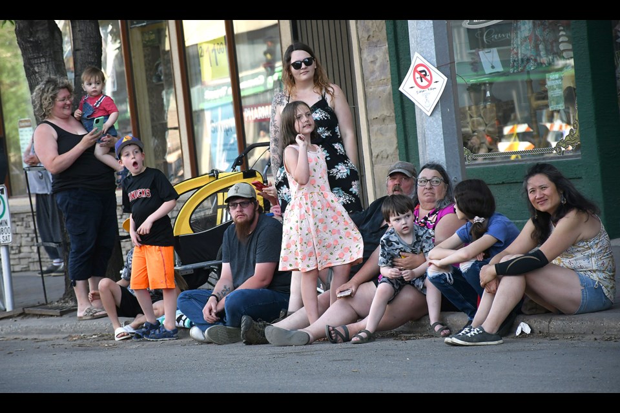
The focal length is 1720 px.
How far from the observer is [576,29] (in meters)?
18.4

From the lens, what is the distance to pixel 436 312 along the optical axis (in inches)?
500

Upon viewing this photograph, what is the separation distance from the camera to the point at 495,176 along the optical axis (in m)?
20.1

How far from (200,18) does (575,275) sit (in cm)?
307

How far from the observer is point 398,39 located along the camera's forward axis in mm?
21578

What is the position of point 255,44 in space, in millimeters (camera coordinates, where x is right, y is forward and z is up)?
(-810, 25562, 2401)

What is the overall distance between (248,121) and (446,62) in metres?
12.5

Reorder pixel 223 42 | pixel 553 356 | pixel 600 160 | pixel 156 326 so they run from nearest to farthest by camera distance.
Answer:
pixel 553 356 < pixel 156 326 < pixel 600 160 < pixel 223 42

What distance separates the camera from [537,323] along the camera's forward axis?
1202cm

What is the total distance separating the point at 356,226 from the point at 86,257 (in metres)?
4.27

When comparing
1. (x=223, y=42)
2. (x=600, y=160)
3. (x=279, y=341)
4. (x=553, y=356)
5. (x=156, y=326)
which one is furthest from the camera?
(x=223, y=42)

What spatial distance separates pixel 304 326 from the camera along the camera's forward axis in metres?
13.4

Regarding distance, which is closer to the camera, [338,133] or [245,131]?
[338,133]

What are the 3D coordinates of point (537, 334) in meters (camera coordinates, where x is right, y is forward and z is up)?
(1.58, 11.98, -0.89)

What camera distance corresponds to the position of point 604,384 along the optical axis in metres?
8.78

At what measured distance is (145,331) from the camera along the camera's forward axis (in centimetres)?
1532

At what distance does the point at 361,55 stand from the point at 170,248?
7.60 metres

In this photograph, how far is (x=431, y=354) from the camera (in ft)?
36.6

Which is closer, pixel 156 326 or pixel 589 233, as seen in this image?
pixel 589 233

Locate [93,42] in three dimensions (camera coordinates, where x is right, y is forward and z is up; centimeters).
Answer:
(-237, 1886, 180)

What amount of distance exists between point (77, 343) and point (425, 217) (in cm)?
412

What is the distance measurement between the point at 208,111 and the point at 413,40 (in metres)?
13.3
